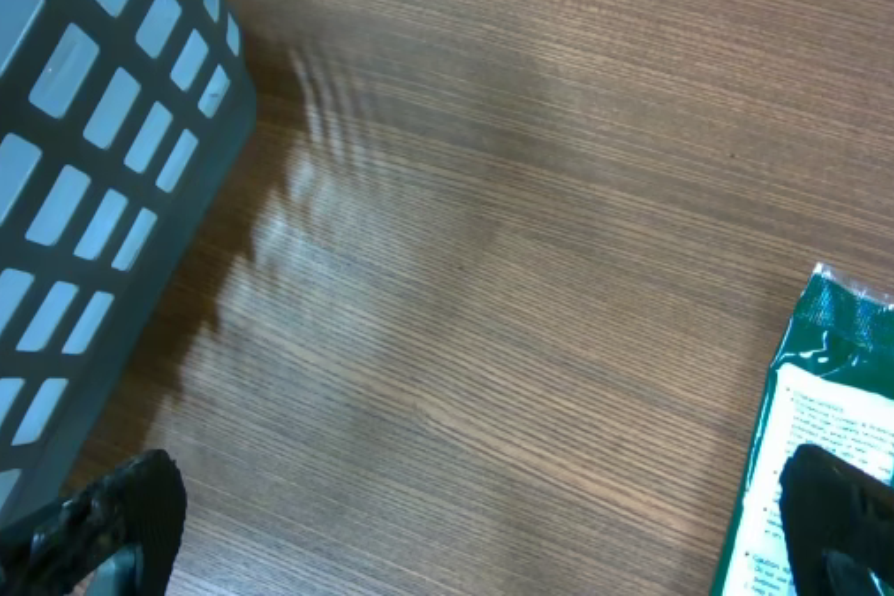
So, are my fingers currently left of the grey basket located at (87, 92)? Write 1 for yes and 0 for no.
0
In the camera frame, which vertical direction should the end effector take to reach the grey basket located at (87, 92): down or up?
up
